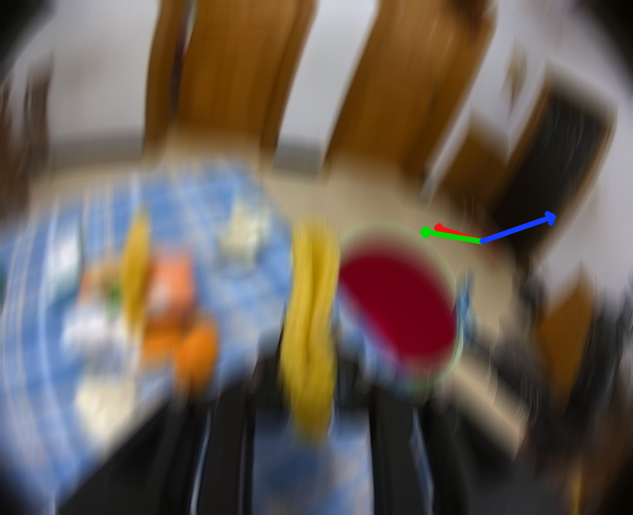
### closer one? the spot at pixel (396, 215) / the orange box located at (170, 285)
orange box located at (170, 285)

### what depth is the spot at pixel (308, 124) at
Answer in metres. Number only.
1.50

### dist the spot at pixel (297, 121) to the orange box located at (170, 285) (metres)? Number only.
1.63

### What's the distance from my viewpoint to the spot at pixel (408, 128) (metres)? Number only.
1.85

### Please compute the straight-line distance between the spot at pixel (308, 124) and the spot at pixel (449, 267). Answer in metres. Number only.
1.36

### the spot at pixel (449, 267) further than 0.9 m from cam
yes

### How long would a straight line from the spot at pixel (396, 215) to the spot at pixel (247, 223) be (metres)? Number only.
1.59

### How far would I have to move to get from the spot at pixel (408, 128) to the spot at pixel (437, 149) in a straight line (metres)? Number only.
0.33

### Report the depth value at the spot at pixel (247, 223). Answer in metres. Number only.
0.26

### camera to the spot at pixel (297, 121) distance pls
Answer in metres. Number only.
1.46

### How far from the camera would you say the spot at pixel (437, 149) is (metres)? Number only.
1.76

